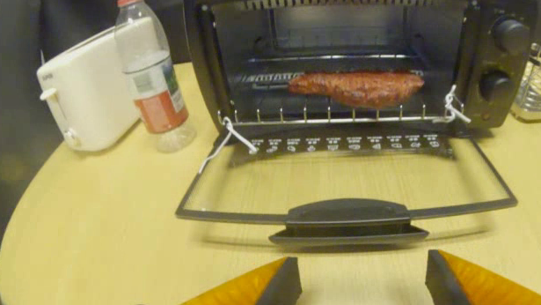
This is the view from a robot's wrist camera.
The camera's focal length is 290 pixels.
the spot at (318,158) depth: 31.1 centimeters
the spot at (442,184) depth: 23.5 centimeters
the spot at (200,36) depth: 26.4 centimeters
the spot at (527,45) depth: 17.1 centimeters
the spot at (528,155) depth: 22.9 centimeters
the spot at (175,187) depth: 32.3 centimeters
